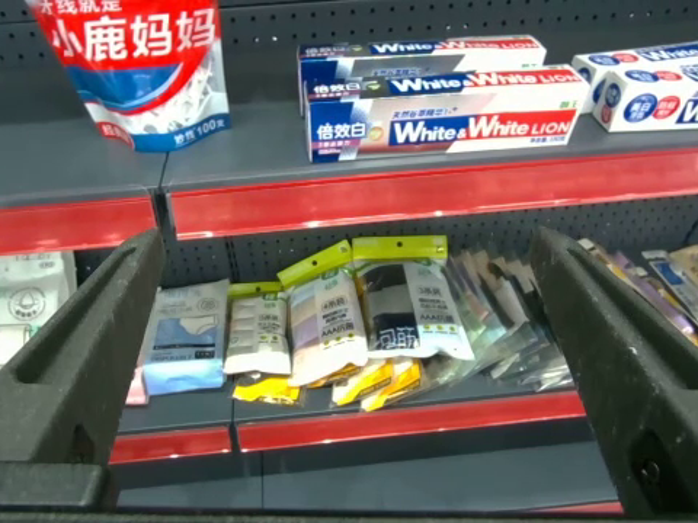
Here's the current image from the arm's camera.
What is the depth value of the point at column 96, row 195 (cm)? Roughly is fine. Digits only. 37
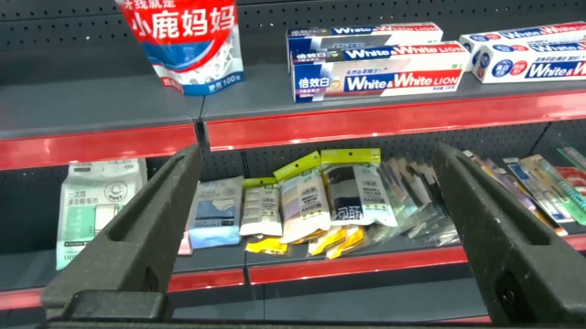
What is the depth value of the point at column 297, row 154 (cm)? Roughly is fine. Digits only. 84
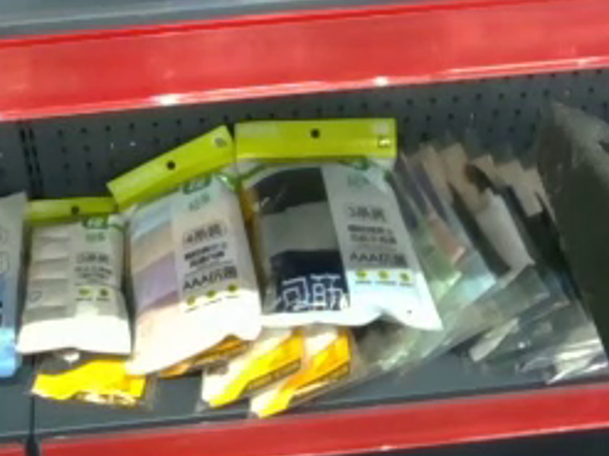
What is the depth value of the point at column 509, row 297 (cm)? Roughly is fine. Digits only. 78
